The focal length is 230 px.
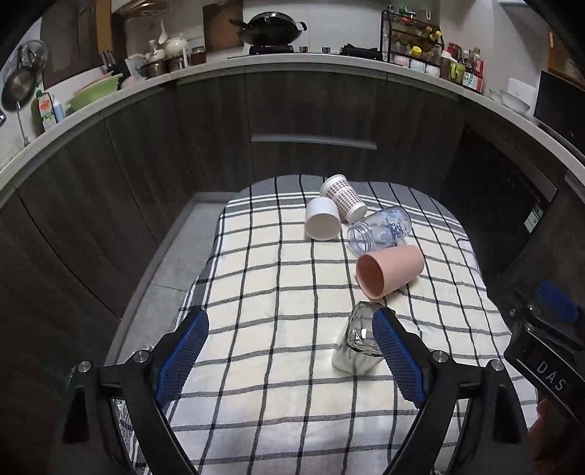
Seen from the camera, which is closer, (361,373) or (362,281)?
(361,373)

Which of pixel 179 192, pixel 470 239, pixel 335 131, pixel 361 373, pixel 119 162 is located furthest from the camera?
pixel 179 192

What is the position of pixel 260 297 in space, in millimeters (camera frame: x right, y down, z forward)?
(-51, 96, 354)

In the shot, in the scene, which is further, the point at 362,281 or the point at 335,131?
the point at 335,131

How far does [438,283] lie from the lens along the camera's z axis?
0.362 m

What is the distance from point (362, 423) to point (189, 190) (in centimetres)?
132.9

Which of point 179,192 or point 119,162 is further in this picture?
point 179,192

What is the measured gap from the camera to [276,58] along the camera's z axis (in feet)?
2.323

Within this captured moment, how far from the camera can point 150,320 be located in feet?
2.585

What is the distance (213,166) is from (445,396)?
1.287 meters

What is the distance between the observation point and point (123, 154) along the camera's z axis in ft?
2.154

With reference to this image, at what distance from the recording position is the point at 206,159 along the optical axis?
3.689 ft

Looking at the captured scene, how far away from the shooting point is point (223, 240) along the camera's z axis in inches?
17.57

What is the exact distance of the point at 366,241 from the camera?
0.378 m

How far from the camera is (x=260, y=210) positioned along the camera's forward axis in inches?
20.16

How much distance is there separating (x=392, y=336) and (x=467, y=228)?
3.295ft

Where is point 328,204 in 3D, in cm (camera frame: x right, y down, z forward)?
(6.8, -6.3, 42.3)

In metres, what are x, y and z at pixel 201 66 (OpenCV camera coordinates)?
(-0.401, -0.770, 0.733)

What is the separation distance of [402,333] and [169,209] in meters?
1.199

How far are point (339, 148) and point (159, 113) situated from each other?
876 mm

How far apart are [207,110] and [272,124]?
33.5 centimetres

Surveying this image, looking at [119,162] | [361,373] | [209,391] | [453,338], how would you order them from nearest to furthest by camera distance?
1. [209,391]
2. [361,373]
3. [453,338]
4. [119,162]

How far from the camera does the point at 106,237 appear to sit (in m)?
0.623
